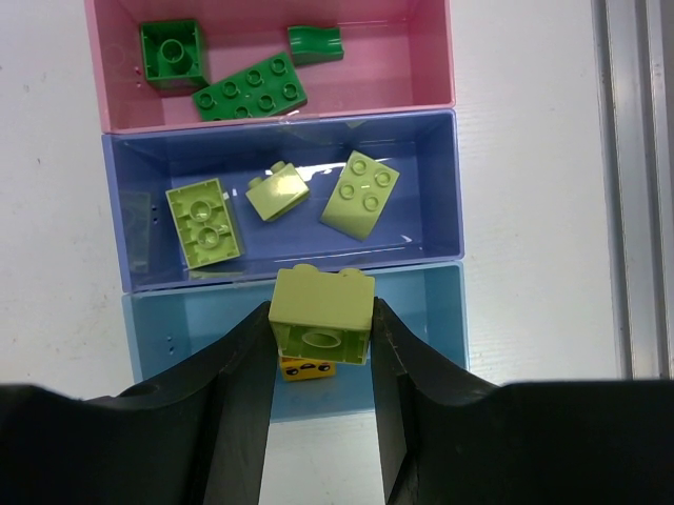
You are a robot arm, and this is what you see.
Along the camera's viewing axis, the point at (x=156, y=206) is 9.1 in out.
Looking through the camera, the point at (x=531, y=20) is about 10.7 in away.
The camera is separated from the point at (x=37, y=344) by 10.5 in.
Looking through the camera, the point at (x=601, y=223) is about 11.4 in away.
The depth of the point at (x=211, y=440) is 2.7 in.
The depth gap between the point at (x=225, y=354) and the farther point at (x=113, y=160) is 3.7 in.
